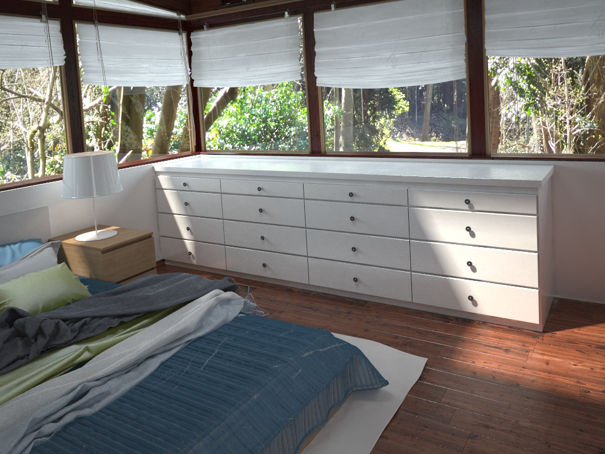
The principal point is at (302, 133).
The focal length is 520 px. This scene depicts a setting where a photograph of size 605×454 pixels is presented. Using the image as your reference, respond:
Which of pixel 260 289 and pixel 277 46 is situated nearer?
pixel 260 289

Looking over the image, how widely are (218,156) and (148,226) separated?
0.90 meters

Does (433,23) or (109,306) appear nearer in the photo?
(109,306)

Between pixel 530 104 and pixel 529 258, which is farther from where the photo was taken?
pixel 530 104

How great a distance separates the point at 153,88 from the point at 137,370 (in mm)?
2963

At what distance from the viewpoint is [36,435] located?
1.74 m

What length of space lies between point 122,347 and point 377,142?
246cm

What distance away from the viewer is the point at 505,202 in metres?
2.95

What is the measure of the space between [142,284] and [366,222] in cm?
146

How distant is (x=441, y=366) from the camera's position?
2.64 metres

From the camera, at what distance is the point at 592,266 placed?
129 inches

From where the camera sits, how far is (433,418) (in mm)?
2228

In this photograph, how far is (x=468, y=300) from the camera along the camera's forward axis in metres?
3.11

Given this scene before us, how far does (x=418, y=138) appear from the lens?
3.93 metres

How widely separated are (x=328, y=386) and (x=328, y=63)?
2574 mm

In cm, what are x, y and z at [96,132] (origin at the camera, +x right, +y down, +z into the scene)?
(-167, -1, 418)

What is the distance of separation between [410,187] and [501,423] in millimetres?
1412

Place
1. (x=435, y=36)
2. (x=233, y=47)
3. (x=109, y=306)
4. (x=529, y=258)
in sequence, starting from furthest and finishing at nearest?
1. (x=233, y=47)
2. (x=435, y=36)
3. (x=529, y=258)
4. (x=109, y=306)

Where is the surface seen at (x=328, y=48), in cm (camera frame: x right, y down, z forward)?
(21, -68, 417)

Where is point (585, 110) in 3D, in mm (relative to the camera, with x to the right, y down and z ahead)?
(1823, -149, 3318)

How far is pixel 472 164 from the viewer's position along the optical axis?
354 cm

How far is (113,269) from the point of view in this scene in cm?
339

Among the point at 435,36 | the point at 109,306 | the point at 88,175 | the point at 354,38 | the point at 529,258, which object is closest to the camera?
the point at 109,306
